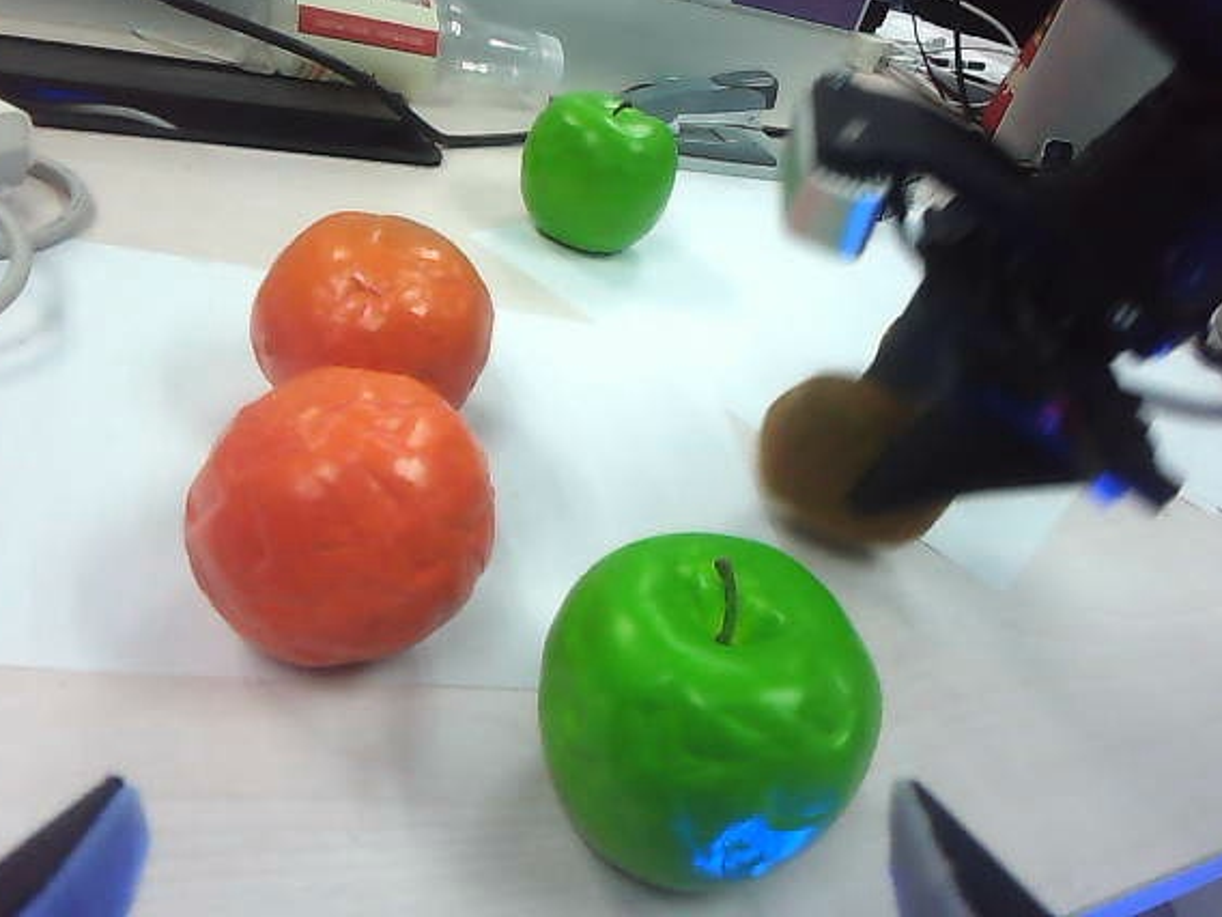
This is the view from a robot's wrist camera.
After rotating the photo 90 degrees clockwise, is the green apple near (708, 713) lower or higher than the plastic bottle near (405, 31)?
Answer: Lower
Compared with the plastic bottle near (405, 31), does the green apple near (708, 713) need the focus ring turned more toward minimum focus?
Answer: Yes
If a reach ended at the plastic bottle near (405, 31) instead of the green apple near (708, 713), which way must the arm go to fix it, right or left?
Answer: Right
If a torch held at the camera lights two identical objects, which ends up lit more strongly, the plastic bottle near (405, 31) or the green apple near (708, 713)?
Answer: The green apple
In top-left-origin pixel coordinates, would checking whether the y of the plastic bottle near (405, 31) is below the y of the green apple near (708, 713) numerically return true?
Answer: Yes
